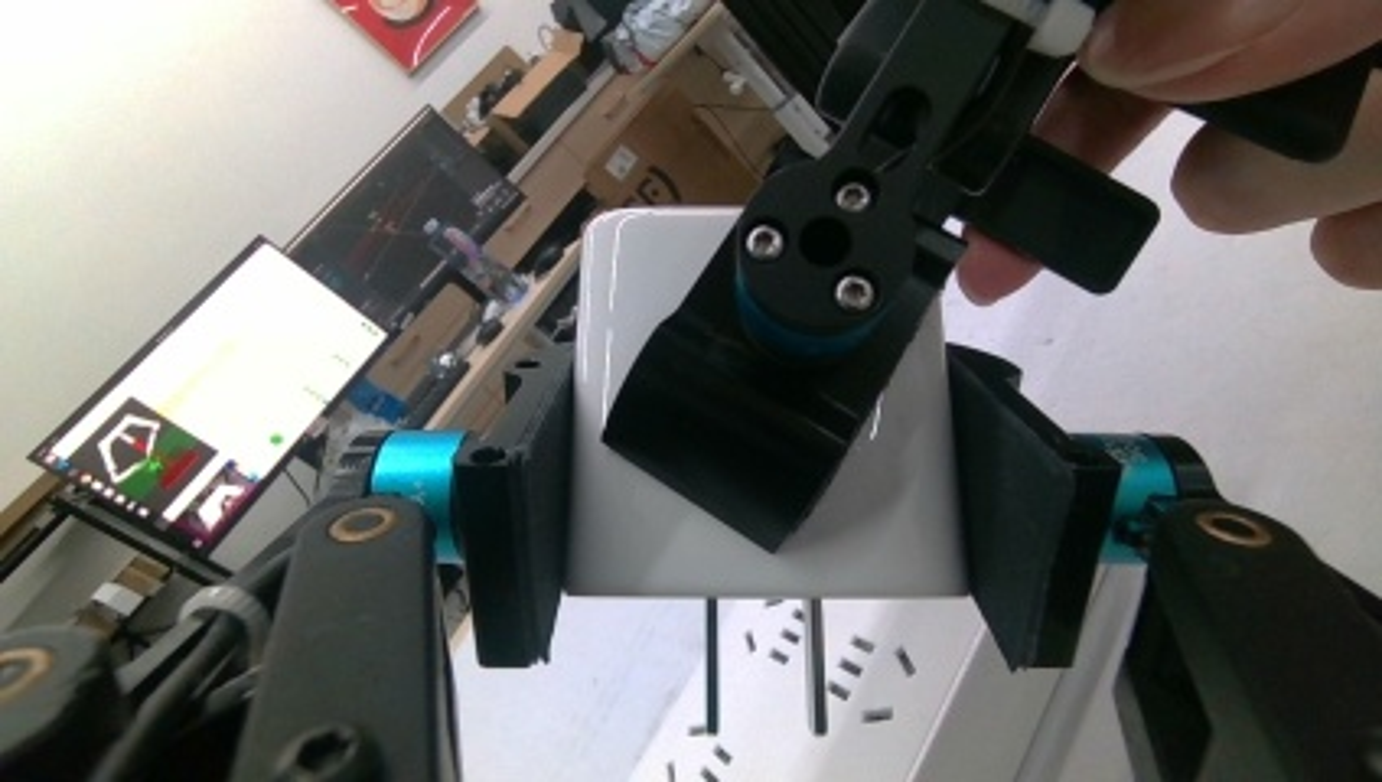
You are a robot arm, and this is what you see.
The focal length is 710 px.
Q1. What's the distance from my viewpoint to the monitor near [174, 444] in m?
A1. Estimated at 1.44 metres.

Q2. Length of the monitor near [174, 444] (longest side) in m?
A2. I make the monitor near [174, 444] about 0.60 metres.

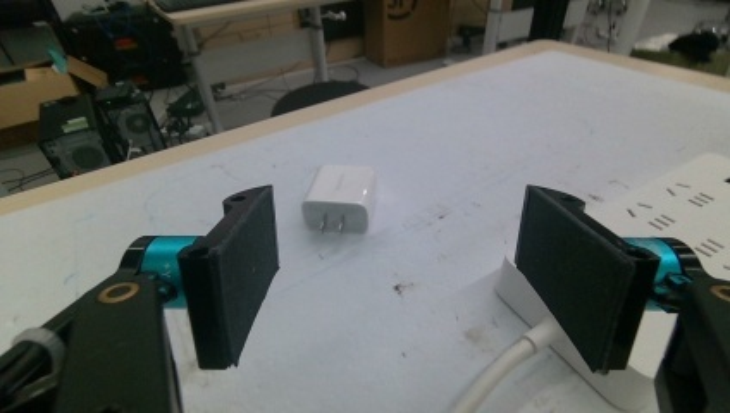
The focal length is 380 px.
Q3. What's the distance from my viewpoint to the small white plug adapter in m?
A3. Estimated at 0.26 metres.

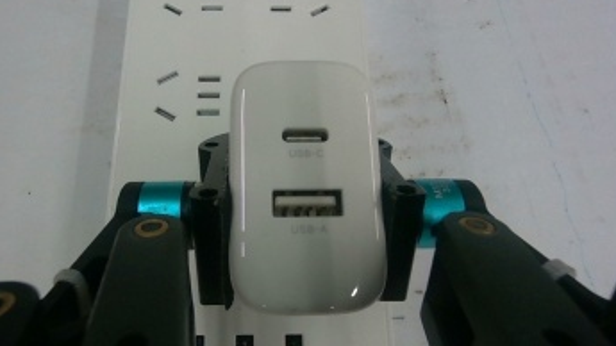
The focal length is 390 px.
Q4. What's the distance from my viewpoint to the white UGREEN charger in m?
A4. Estimated at 0.09 metres.

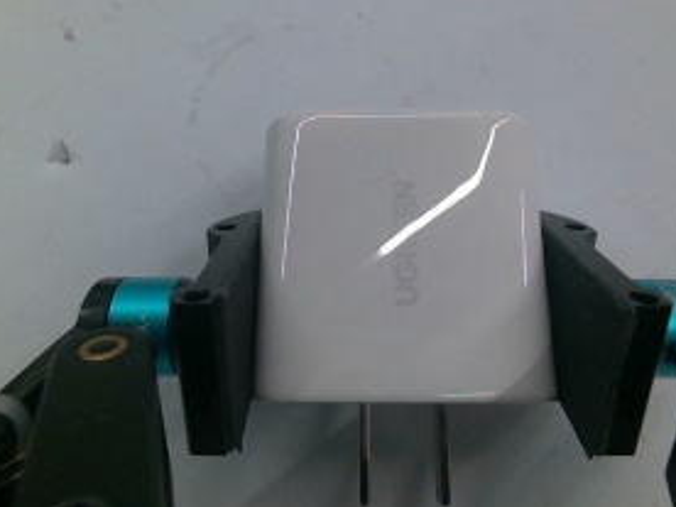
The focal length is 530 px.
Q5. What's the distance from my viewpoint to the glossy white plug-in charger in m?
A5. Estimated at 0.07 metres.

